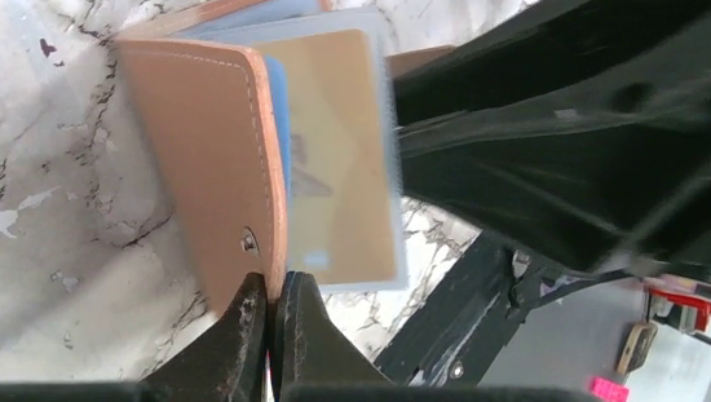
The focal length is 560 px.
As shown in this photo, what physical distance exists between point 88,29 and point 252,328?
0.100 m

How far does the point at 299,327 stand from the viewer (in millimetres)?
100

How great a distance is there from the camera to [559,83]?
0.178 meters

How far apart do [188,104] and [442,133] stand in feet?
0.237

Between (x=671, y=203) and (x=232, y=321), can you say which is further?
(x=671, y=203)

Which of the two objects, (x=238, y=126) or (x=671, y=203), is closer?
(x=238, y=126)

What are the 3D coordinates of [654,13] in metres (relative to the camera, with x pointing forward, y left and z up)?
(0.160, -0.081, 0.051)

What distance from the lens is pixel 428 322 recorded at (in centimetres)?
34.3

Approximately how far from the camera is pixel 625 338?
2.731 ft

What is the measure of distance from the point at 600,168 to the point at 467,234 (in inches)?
7.78

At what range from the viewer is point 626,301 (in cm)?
78.2

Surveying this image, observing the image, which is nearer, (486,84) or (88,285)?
(88,285)

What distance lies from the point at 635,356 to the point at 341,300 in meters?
0.744

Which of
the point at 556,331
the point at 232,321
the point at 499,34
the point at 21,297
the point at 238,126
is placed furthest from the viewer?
the point at 556,331

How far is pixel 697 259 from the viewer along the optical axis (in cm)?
16.5

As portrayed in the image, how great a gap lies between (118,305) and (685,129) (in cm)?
16.6

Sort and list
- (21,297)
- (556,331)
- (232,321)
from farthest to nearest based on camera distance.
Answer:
(556,331), (21,297), (232,321)

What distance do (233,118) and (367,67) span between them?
0.144 ft

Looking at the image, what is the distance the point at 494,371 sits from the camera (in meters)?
0.443

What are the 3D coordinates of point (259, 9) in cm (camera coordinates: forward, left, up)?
(17.3, 3.0, 5.9)

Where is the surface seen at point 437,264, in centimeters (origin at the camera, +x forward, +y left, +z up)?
(33.5, -4.8, -3.8)

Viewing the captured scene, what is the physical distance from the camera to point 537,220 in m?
0.180

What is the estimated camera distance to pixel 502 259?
410 millimetres
